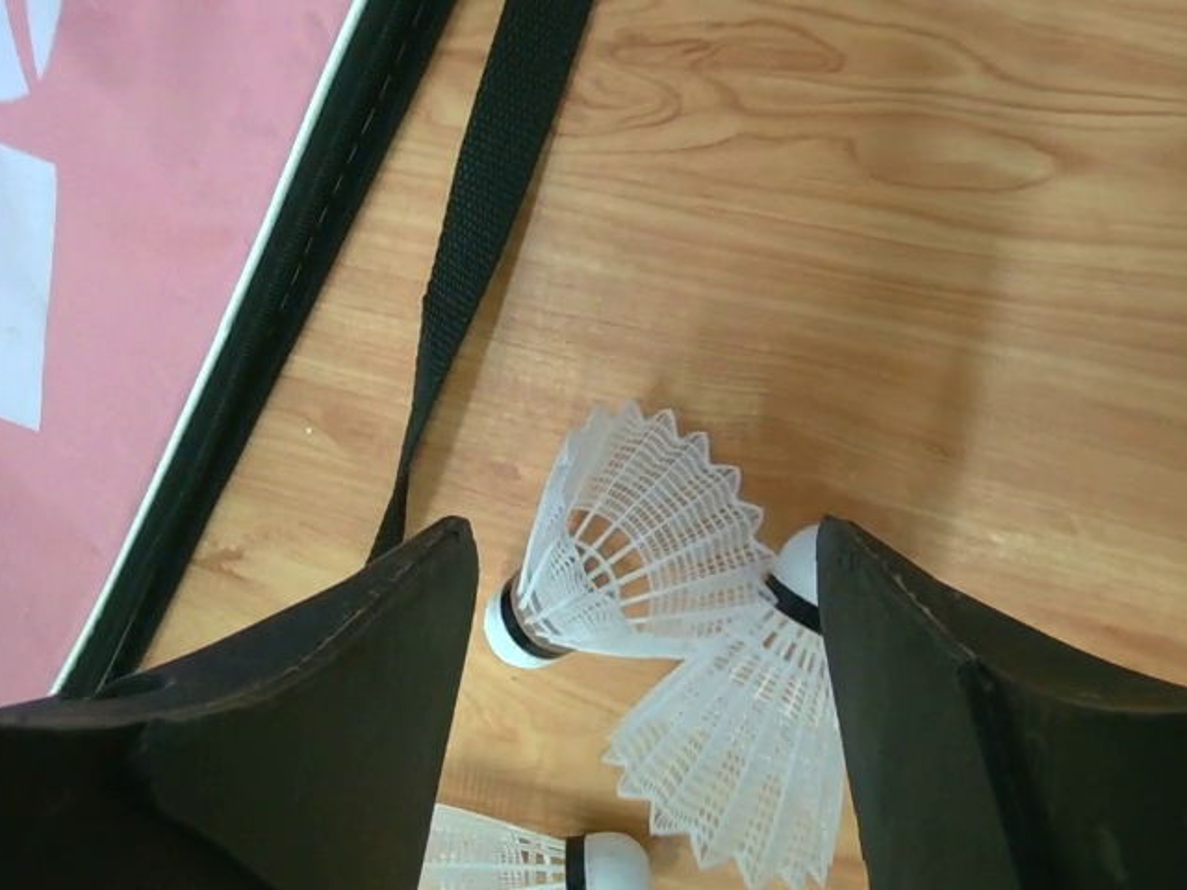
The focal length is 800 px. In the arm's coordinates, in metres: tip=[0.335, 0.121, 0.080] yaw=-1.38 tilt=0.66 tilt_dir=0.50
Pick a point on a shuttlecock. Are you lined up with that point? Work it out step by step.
Shuttlecock: pixel (646, 557)
Where the gripper would land, going straight down: (677, 455)
Offset right in the image ≈ -0.007 m
Offset up in the image ≈ -0.024 m
Image right, in the arm's axes = (cos(yaw), sin(yaw)) = (cos(-1.38), sin(-1.38)) = (0.190, -0.982)
Image up, in the arm's axes = (-sin(yaw), cos(yaw)) = (0.982, 0.190)
Move = offset right · image right + offset up · image up = -0.007 · (0.190, -0.982) + (-0.024) · (0.982, 0.190) = (-0.025, 0.002) m
Target = tip + move = (0.335, 0.121) + (-0.025, 0.002) = (0.310, 0.123) m
Length of the move = √((-0.025)² + 0.002²) = 0.025 m
Lined up (within 0.02 m)? 0.025 ≥ 0.02, so no
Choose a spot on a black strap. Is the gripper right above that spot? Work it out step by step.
Black strap: pixel (536, 38)
Where the gripper would land, going straight down: (677, 455)
Offset right in the image ≈ -0.034 m
Offset up in the image ≈ 0.100 m
Image right, in the arm's axes = (cos(yaw), sin(yaw)) = (cos(-1.38), sin(-1.38)) = (0.190, -0.982)
Image up, in the arm's axes = (-sin(yaw), cos(yaw)) = (0.982, 0.190)
Move = offset right · image right + offset up · image up = -0.034 · (0.190, -0.982) + 0.100 · (0.982, 0.190) = (0.092, 0.052) m
Target = tip + move = (0.335, 0.121) + (0.092, 0.052) = (0.427, 0.173) m
Length of the move = √(0.092² + 0.052²) = 0.106 m
Lined up (within 0.02 m)? 0.106 ≥ 0.02, so no
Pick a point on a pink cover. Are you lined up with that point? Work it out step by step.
Pink cover: pixel (84, 125)
Where the gripper would land, going straight down: (677, 455)
Offset right in the image ≈ -0.159 m
Offset up in the image ≈ 0.086 m
Image right, in the arm's axes = (cos(yaw), sin(yaw)) = (cos(-1.38), sin(-1.38)) = (0.190, -0.982)
Image up, in the arm's axes = (-sin(yaw), cos(yaw)) = (0.982, 0.190)
Move = offset right · image right + offset up · image up = -0.159 · (0.190, -0.982) + 0.086 · (0.982, 0.190) = (0.054, 0.172) m
Target = tip + move = (0.335, 0.121) + (0.054, 0.172) = (0.389, 0.293) m
Length of the move = √(0.054² + 0.172²) = 0.180 m
Lined up (within 0.02 m)? 0.180 ≥ 0.02, so no
